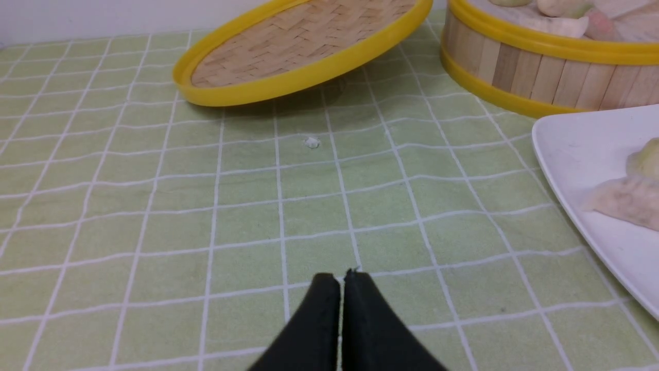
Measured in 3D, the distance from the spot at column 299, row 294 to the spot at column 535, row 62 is 266 millimetres.
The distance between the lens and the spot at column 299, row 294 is 279 millimetres.
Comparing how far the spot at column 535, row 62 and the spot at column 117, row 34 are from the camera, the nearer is the spot at column 535, row 62.
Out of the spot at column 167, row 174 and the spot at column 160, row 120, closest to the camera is the spot at column 167, row 174.
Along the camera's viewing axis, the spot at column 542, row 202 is 329 millimetres out.
